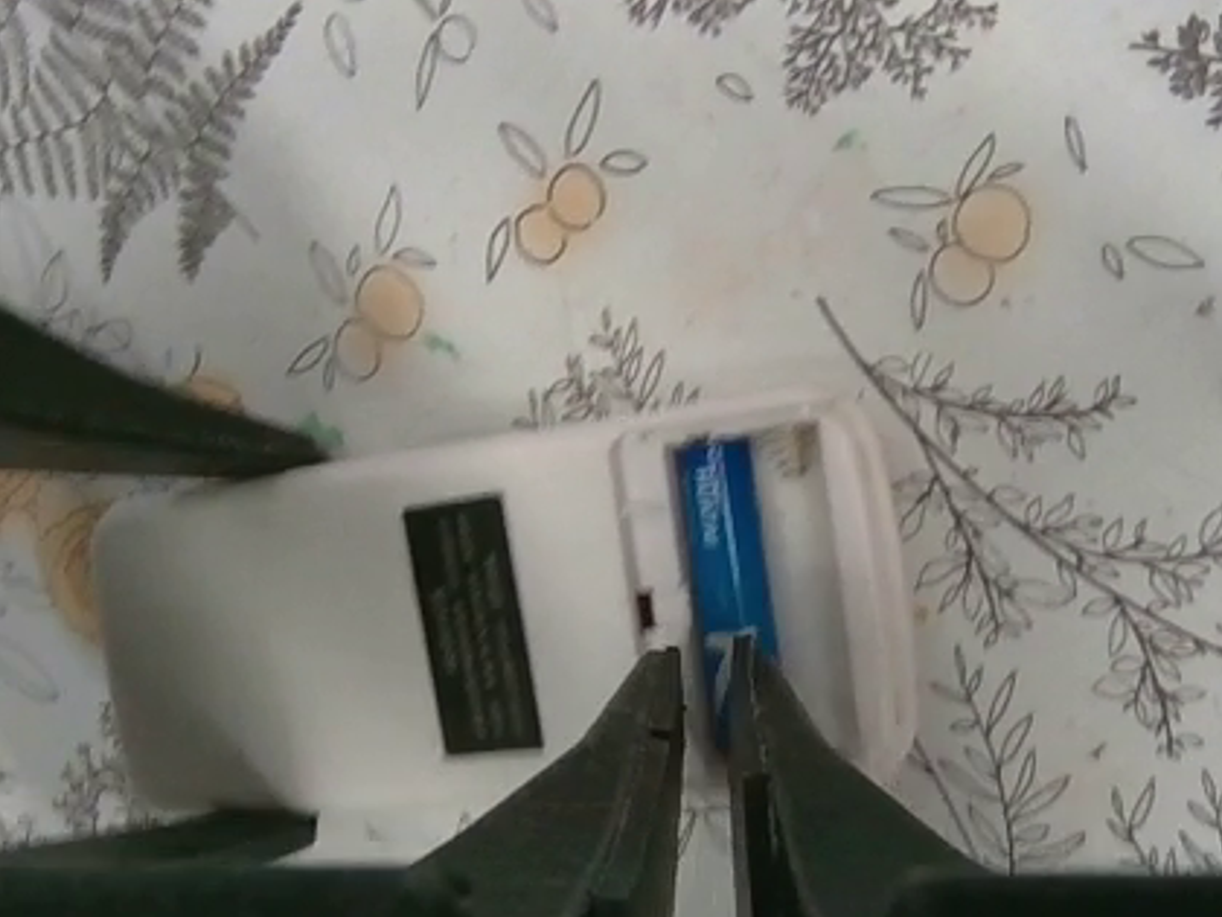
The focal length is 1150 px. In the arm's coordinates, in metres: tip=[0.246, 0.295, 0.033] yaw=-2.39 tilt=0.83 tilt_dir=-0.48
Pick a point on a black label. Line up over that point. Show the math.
Black label: at (466, 601)
Going straight down, the gripper lands at: (720, 665)
Error right in the picture: about -0.037 m
Error up in the picture: about 0.007 m
Picture right, in the arm's axes = (cos(yaw), sin(yaw)) = (cos(-2.39), sin(-2.39)) = (-0.731, -0.683)
Picture up, in the arm's axes = (-sin(yaw), cos(yaw)) = (0.683, -0.731)
Move = error right * picture right + error up * picture up = -0.037 * (-0.731, -0.683) + 0.007 * (0.683, -0.731) = (0.032, 0.020) m
Goal = tip + move = (0.246, 0.295) + (0.032, 0.020) = (0.278, 0.315) m
Distance to move = sqrt(0.032^2 + 0.020^2) = 0.038 m
Lined up before the move (within 0.02 m)? 0.038 >= 0.02, so no
